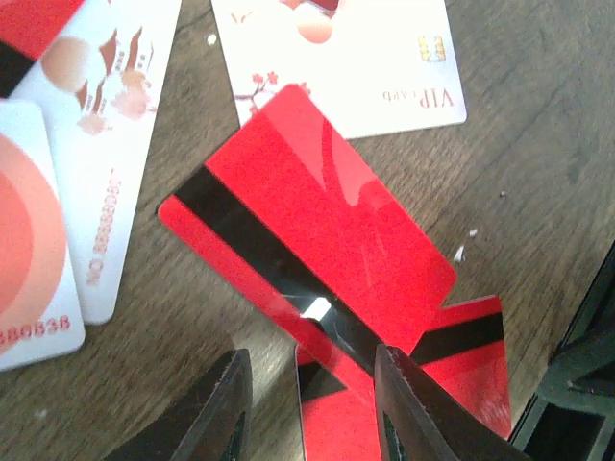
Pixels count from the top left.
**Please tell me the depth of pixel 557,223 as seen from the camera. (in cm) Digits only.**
16

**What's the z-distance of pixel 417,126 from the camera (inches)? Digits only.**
5

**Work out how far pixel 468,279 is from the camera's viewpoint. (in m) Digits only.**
0.14

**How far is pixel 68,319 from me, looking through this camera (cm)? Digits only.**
8

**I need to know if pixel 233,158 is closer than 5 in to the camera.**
Yes

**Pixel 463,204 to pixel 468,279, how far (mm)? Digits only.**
27

